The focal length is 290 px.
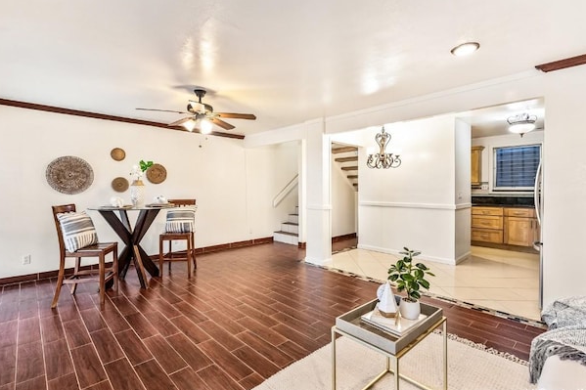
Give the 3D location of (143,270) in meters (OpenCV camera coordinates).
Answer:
(-1.90, 0.96, 3.68)

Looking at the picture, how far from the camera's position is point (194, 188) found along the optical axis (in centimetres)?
543

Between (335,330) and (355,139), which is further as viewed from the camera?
(355,139)

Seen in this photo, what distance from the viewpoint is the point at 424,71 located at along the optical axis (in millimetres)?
2730

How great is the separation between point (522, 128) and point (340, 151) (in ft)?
10.2

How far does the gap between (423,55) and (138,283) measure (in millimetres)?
4098

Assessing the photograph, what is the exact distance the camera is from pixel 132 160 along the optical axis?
4.72 meters

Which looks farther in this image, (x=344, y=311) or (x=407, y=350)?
(x=344, y=311)

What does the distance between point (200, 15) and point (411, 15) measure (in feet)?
4.37

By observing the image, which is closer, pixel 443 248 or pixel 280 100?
pixel 280 100

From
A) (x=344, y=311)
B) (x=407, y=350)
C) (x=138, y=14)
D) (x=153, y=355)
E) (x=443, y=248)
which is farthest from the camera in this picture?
(x=443, y=248)

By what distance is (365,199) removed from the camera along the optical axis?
580 centimetres

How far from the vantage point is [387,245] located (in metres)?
5.42

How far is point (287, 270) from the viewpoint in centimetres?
436

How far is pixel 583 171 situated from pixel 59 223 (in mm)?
5078

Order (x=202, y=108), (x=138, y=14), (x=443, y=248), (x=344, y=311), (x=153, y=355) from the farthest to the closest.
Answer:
(x=443, y=248) > (x=202, y=108) > (x=344, y=311) > (x=153, y=355) > (x=138, y=14)

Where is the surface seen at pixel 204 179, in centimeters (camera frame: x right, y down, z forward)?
(-170, -30, 558)

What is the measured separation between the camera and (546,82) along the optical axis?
8.60 feet

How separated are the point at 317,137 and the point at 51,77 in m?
3.33

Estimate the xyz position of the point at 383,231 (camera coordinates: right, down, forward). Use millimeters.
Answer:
(1725, 685, 5498)

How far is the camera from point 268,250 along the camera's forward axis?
5700 millimetres

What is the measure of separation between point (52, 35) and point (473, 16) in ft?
9.44

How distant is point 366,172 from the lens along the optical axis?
5.75 metres
